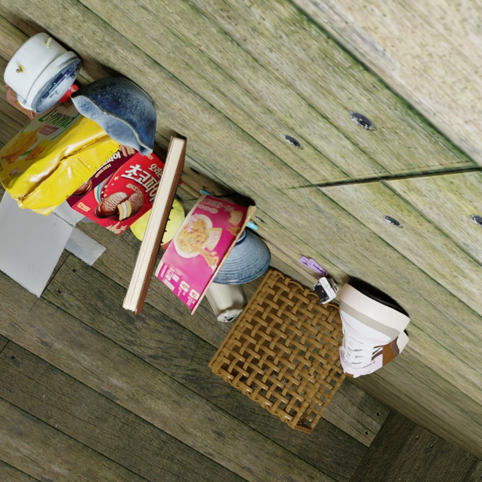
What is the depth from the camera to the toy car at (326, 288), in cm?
102.1
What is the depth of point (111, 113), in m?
0.673
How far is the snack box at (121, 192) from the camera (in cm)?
91.0
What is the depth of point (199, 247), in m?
0.836
